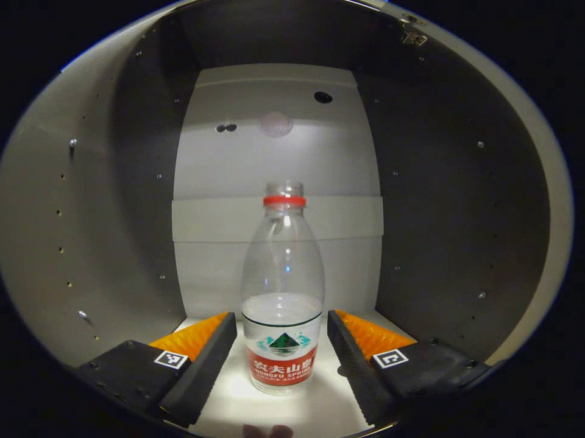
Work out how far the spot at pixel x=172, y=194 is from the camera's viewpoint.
Approximately 27.2 cm.

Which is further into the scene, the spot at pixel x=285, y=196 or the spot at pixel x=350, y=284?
The spot at pixel x=350, y=284.

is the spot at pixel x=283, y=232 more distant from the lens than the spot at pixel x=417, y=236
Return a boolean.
False

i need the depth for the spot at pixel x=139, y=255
Approximately 18.0 cm.

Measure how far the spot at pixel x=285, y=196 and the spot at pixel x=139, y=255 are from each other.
Approximately 20.0 cm.

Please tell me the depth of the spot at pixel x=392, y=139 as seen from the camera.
Approximately 24.7 cm.

